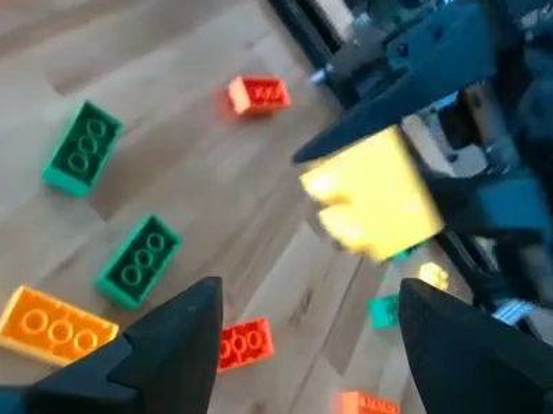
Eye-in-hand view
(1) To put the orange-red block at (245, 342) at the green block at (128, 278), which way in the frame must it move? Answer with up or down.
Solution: Up.
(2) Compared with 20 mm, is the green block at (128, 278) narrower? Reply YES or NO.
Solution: NO.
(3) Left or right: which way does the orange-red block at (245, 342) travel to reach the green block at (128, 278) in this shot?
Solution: Left.
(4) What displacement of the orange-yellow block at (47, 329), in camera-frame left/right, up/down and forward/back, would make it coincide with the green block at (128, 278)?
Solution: Right by 32 mm, up by 25 mm, forward by 51 mm.
